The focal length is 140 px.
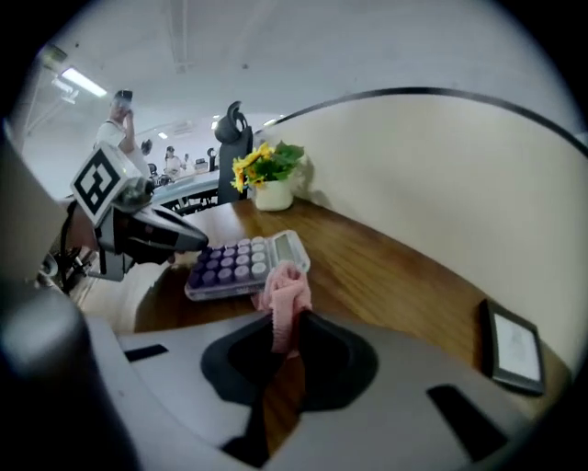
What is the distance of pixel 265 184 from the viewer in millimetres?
335

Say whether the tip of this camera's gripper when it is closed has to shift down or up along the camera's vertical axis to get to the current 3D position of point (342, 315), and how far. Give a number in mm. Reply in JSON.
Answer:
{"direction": "down", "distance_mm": 27}

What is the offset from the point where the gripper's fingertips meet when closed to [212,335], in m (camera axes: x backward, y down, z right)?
(0.055, -0.008, -0.031)

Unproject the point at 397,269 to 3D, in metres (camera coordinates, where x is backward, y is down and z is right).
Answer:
(-0.174, 0.047, 0.151)

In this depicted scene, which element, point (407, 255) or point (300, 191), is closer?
point (407, 255)

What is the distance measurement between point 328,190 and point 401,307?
12.00 inches

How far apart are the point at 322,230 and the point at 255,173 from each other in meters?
0.222

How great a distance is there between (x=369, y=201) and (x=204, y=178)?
1447mm

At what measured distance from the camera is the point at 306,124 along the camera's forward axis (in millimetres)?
327

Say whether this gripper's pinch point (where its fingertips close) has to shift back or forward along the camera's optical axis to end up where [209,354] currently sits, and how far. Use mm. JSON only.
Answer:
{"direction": "back", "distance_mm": 68}

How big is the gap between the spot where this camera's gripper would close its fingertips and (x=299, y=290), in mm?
16

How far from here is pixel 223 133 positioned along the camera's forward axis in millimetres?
584

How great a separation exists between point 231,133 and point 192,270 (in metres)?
0.673

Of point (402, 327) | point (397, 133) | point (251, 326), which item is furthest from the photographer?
point (397, 133)

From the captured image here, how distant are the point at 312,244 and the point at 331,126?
0.917 ft

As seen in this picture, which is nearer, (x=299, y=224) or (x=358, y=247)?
(x=358, y=247)

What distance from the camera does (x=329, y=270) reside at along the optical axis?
0.607ft

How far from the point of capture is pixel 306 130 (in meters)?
0.335

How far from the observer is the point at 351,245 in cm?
23.0

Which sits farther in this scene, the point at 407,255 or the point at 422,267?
the point at 407,255

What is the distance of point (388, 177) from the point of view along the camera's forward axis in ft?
0.703

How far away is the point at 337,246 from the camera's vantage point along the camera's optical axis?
228mm

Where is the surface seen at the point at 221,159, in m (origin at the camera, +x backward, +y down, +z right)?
(-0.746, -0.492, -0.454)

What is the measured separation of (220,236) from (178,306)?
163 mm

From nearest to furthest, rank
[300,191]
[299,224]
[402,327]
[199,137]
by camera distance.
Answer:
[402,327], [299,224], [300,191], [199,137]

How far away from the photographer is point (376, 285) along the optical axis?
15.7cm

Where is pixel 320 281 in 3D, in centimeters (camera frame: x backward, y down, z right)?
(-17.0, 5.5, 3.3)
